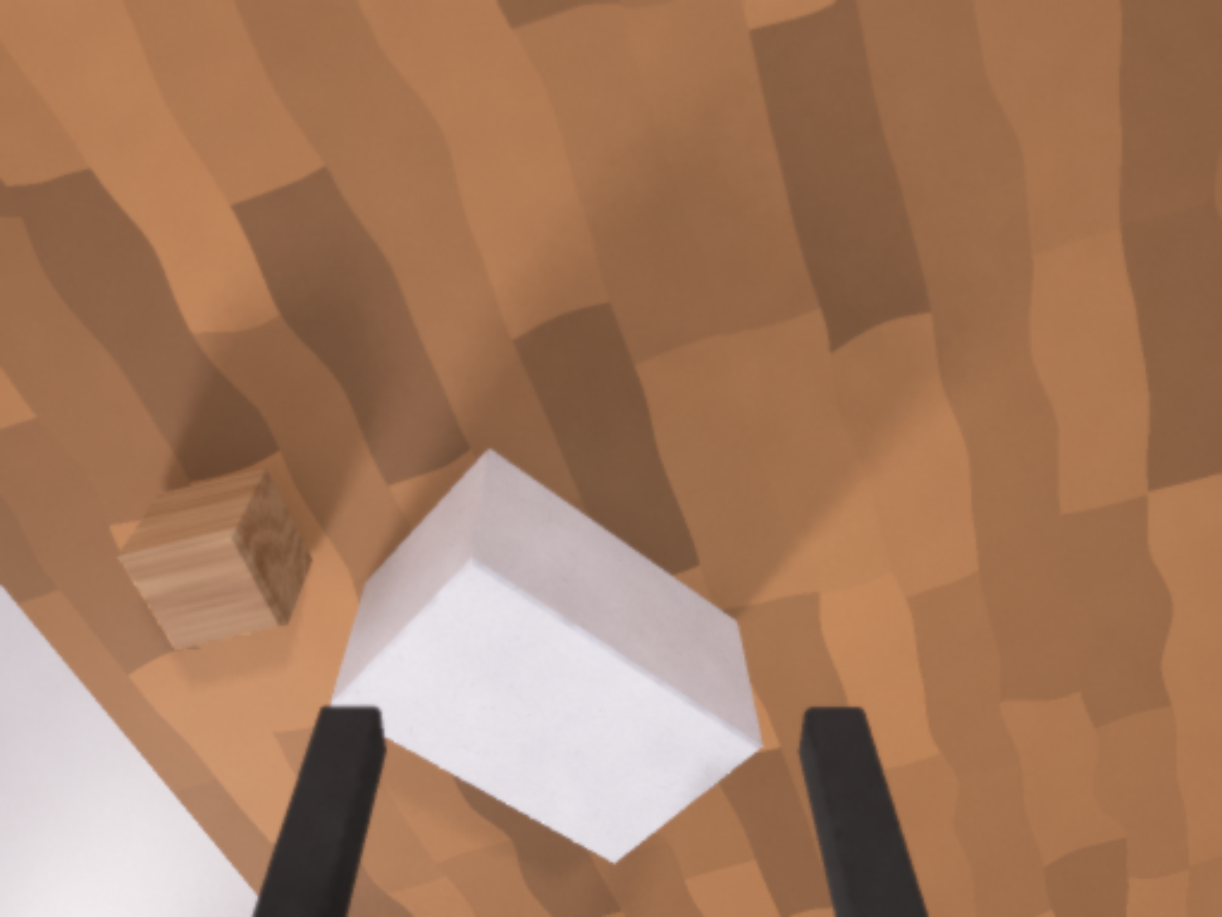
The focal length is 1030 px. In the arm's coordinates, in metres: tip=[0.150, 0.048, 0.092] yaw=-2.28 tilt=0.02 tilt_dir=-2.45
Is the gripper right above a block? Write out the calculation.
Block: pixel (550, 665)
Going straight down, the gripper lands at: (589, 480)
Error right in the picture ≈ -0.008 m
Error up in the picture ≈ -0.017 m
Picture right, in the arm's axes = (cos(yaw), sin(yaw)) = (cos(-2.28), sin(-2.28)) = (-0.651, -0.759)
Picture up, in the arm's axes = (-sin(yaw), cos(yaw)) = (0.759, -0.651)
Move = error right × picture right + error up × picture up = -0.008 × (-0.651, -0.759) + (-0.017) × (0.759, -0.651) = (-0.008, 0.017) m
Goal = tip + move = (0.150, 0.048) + (-0.008, 0.017) = (0.142, 0.065) m
Distance to move = √((-0.008)² + 0.017²) = 0.019 m
Lined up (within 0.02 m)? 0.019 < 0.02, so yes
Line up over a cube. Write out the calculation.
Cube: pixel (218, 559)
Going straight down, the gripper lands at: (589, 480)
Error right in the picture ≈ -0.075 m
Error up in the picture ≈ -0.003 m
Picture right, in the arm's axes = (cos(yaw), sin(yaw)) = (cos(-2.28), sin(-2.28)) = (-0.651, -0.759)
Picture up, in the arm's axes = (-sin(yaw), cos(yaw)) = (0.759, -0.651)
Move = error right × picture right + error up × picture up = -0.075 × (-0.651, -0.759) + (-0.003) × (0.759, -0.651) = (0.047, 0.059) m
Goal = tip + move = (0.150, 0.048) + (0.047, 0.059) = (0.197, 0.107) m
Distance to move = √(0.047² + 0.059²) = 0.075 m
Lined up before the move (within 0.02 m)? 0.075 ≥ 0.02, so no
